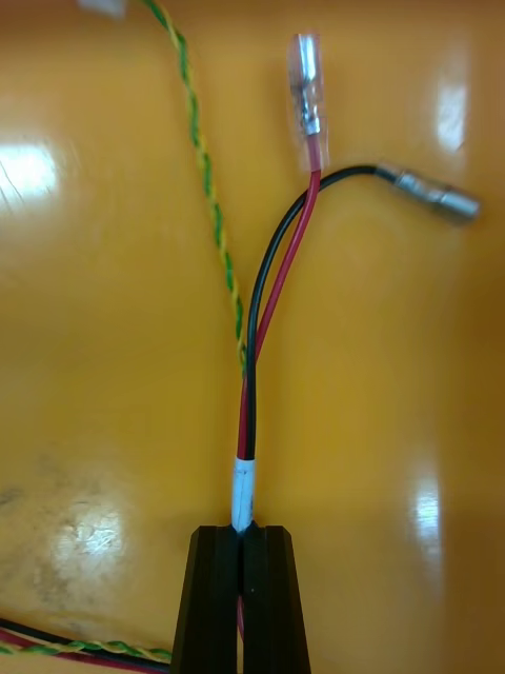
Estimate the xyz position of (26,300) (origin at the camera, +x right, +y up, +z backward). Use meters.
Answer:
(-0.048, 0.008, -0.092)

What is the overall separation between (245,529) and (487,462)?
0.061 m

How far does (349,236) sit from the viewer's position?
8.8 cm

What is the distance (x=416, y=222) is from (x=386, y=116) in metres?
0.022

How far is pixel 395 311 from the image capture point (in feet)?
0.302

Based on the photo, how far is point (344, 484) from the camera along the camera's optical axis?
0.336ft

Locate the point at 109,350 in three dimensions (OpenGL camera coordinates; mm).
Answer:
(-31, -3, -95)

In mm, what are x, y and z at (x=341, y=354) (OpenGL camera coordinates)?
(22, -4, -94)

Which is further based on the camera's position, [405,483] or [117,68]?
[405,483]

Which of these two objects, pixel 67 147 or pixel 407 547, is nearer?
pixel 67 147

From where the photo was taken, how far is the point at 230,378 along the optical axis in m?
0.096

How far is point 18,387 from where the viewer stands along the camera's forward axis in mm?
97

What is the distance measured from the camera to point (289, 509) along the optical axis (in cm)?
10.4

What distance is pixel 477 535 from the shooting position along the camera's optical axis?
0.105m

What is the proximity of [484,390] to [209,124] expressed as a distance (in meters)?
0.085

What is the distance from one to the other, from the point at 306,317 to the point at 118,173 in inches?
1.98

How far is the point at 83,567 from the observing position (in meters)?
0.109

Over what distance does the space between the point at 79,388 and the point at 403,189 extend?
0.276 feet

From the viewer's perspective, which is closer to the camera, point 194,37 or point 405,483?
point 194,37

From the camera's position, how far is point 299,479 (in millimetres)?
102
